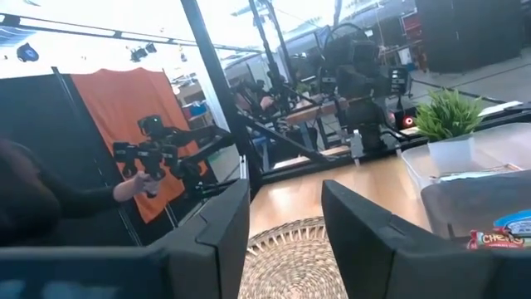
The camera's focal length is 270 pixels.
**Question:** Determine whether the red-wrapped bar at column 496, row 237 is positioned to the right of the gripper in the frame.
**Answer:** yes

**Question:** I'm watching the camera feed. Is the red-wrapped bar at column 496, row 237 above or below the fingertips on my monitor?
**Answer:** below

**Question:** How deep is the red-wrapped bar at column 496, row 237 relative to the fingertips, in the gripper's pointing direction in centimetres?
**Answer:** 14.1 cm

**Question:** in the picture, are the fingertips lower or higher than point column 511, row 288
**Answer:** higher

